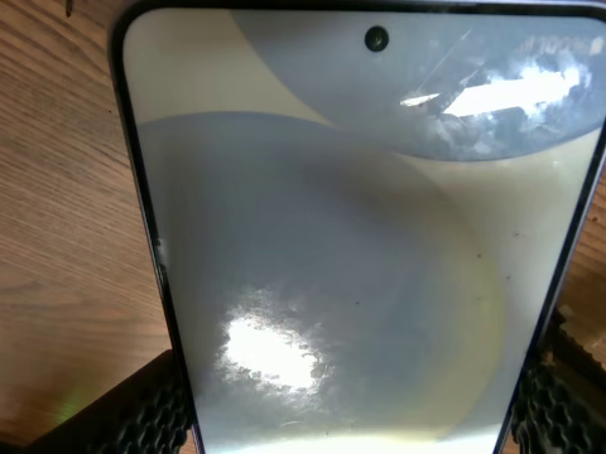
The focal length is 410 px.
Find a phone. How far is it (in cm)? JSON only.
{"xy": [369, 136], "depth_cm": 6.4}
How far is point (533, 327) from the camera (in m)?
0.083
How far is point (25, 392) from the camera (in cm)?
31.0
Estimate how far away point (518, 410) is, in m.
0.082
